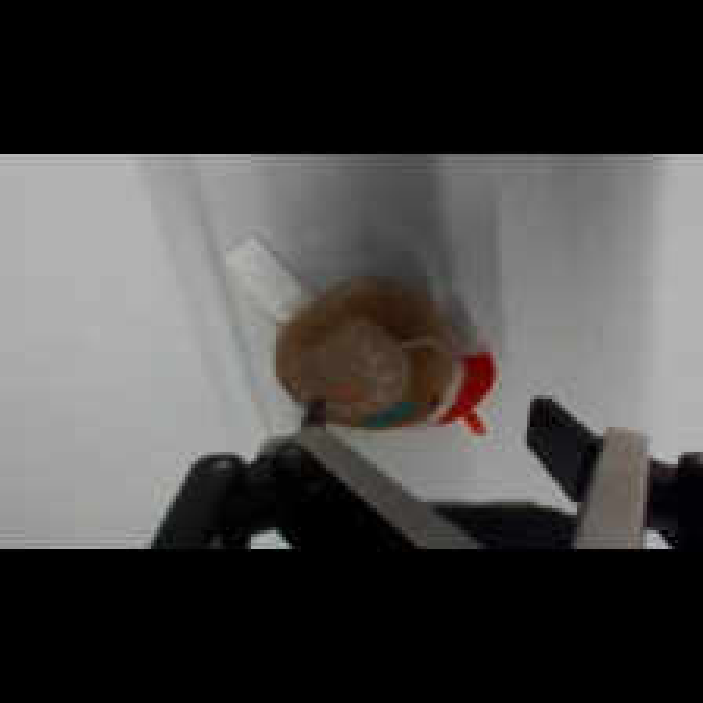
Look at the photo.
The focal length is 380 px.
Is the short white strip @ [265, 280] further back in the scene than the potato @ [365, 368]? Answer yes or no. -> Yes.
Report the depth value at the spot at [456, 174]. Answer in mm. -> I'd estimate 242 millimetres.
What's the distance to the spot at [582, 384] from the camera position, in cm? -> 28.2 centimetres, roughly.
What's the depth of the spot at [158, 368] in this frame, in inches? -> Maybe 11.4 inches.
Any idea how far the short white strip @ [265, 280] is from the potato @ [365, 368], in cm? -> 11.3 centimetres
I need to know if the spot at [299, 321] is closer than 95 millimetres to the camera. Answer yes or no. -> No.
